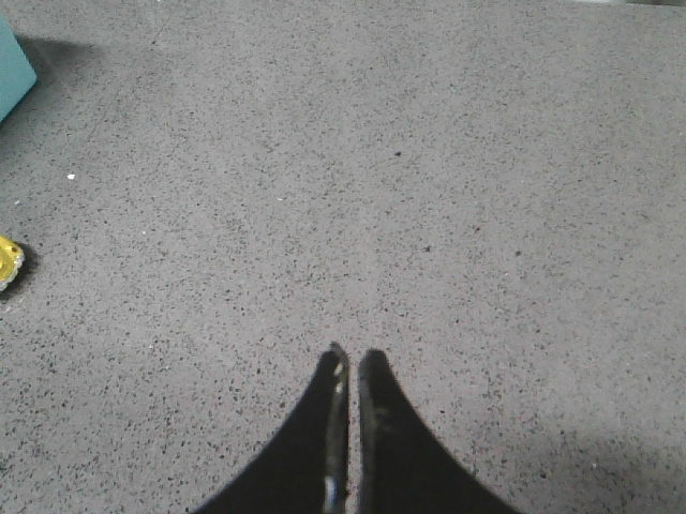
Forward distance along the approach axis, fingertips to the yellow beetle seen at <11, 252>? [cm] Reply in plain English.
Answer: Roughly 26 centimeters.
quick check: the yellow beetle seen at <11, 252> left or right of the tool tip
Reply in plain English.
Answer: From what I can see, left.
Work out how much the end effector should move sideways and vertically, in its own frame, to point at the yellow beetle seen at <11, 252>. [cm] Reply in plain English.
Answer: Move 24 centimeters to the left and 7 centimeters down.
